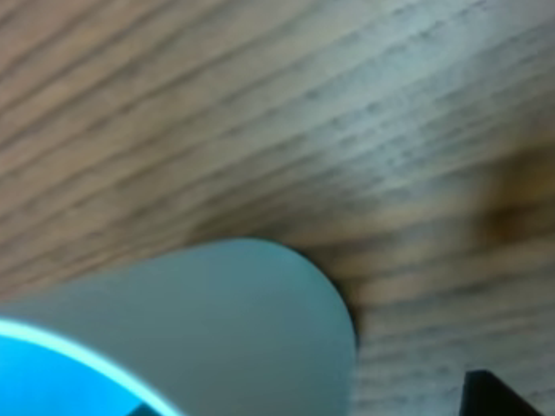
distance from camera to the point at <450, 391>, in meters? Approximately 0.131 meters
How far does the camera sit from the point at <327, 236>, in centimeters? Approximately 13.5 centimeters
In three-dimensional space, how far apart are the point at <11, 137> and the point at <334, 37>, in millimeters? Approximately 102 millimeters
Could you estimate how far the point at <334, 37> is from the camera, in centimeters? Approximately 12.6 centimeters
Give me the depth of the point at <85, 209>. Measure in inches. Approximately 6.2 inches
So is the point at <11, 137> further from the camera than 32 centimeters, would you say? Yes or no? No
